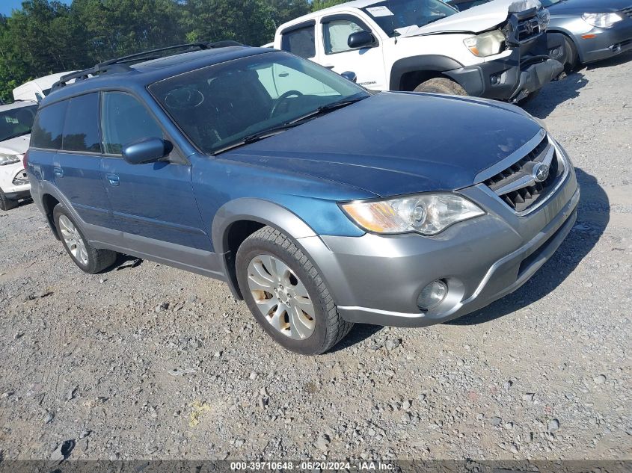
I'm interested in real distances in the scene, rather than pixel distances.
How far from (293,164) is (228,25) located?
57.4 meters

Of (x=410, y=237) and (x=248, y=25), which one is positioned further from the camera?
(x=248, y=25)

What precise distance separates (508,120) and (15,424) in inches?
136

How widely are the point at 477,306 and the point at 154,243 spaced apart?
7.64 ft

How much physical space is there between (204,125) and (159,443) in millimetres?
1909

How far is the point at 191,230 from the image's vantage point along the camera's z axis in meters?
3.54

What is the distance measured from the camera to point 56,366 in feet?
12.5

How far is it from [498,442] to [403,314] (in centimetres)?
71

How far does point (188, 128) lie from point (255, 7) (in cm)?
5936

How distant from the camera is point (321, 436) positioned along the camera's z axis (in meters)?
2.63

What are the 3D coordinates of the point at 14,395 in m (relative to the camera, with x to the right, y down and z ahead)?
(-1.95, 1.03, 3.57)

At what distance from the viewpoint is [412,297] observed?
8.68 feet

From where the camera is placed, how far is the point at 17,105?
10.7 metres

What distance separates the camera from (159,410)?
3.09 meters

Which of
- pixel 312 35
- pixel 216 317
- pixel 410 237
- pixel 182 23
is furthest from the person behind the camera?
pixel 182 23

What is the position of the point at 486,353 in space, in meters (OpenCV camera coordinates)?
(0.90, 0.62, 2.92)

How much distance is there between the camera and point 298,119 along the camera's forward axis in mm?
3678

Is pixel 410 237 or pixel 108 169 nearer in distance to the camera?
pixel 410 237

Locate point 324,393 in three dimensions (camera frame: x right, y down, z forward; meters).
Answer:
(0.05, 0.84, 2.93)

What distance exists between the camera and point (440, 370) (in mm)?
2881

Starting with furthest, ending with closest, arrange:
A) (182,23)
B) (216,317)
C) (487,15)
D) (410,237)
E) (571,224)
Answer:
(182,23)
(487,15)
(216,317)
(571,224)
(410,237)

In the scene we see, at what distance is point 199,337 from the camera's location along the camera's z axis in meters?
3.75

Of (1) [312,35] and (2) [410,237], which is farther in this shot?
(1) [312,35]
